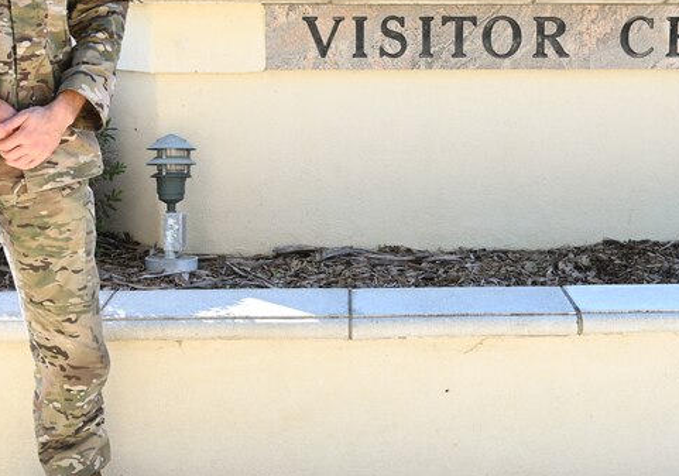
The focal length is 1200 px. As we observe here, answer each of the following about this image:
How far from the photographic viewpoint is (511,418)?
3.83 m

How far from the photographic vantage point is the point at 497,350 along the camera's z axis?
149 inches

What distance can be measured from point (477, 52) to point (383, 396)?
1474mm

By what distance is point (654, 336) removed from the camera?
375 centimetres

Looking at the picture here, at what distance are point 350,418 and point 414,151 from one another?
1277 mm

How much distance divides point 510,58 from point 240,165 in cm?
113

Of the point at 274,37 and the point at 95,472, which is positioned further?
the point at 274,37

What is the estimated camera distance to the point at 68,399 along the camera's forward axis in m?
3.49

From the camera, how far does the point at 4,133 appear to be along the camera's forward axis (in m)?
3.13

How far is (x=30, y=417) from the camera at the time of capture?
3852 mm

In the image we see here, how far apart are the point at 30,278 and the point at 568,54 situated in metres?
2.26

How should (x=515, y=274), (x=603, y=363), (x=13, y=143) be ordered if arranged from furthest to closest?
(x=515, y=274)
(x=603, y=363)
(x=13, y=143)

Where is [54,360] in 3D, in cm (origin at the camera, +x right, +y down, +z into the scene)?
(-79, 34, 344)

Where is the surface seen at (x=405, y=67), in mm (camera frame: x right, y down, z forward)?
(255, -658, 4584)

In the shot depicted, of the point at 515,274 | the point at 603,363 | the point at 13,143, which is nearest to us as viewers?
the point at 13,143

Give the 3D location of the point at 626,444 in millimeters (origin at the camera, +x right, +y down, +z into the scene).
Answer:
(917, 658, 3844)

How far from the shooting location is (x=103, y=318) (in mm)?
3759

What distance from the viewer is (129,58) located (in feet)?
15.1

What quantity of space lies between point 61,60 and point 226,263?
1.43 metres

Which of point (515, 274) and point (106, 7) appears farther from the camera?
point (515, 274)

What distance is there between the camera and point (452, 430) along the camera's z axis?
12.6ft

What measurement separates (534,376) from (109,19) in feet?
5.55

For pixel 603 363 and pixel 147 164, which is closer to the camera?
pixel 603 363
